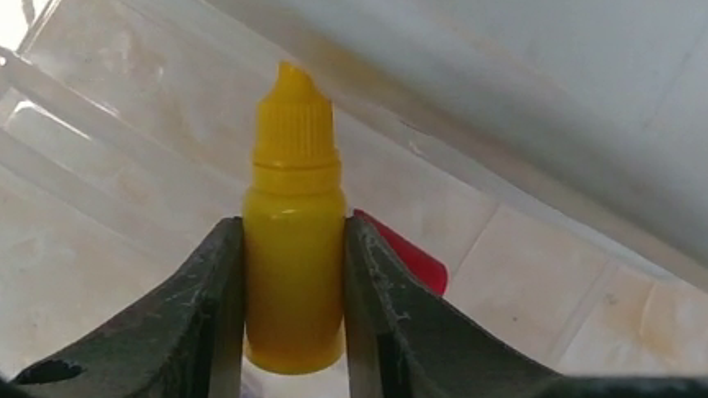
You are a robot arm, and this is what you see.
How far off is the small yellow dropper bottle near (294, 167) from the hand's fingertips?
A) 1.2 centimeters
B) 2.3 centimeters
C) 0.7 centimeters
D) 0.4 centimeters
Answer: B
